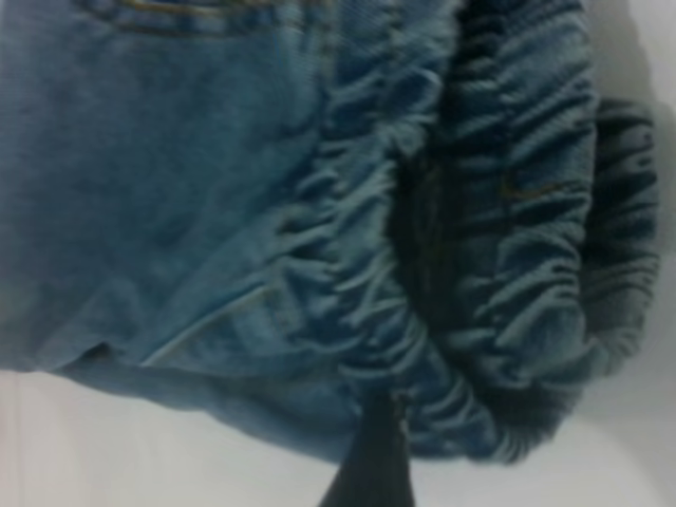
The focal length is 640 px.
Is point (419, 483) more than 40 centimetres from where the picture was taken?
no
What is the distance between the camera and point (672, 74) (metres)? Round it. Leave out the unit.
0.14
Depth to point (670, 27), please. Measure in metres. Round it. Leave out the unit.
0.14
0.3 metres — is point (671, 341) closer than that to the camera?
yes
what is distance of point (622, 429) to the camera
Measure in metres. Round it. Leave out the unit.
0.15
